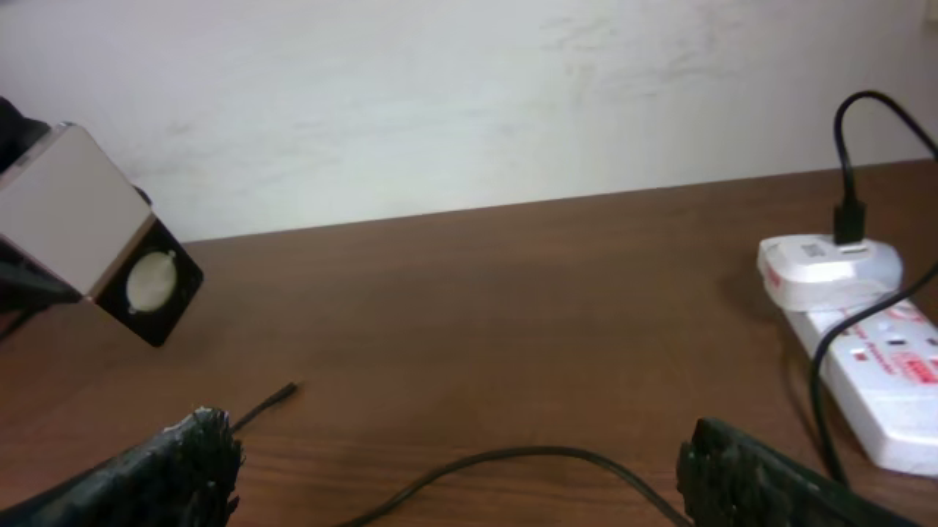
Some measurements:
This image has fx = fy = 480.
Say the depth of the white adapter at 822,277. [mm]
roughly 298 millimetres
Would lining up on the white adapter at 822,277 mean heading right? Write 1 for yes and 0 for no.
1
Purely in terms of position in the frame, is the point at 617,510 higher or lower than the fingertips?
lower
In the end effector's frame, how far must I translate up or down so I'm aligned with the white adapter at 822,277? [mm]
62 millimetres down
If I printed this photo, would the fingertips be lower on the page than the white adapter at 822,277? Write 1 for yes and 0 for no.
1
